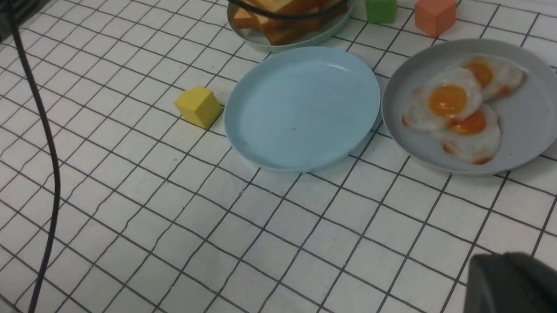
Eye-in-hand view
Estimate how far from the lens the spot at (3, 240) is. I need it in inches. The spot at (3, 240) sits about 23.4 in away.
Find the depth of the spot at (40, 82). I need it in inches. The spot at (40, 82) sits about 29.9 in away.
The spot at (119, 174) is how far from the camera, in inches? The spot at (119, 174) sits about 24.0 in away.
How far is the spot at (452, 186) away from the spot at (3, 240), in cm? Best guess: 51.7 cm.
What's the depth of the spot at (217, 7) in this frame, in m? 0.761 m or so.
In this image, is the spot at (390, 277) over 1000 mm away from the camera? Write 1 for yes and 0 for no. 0
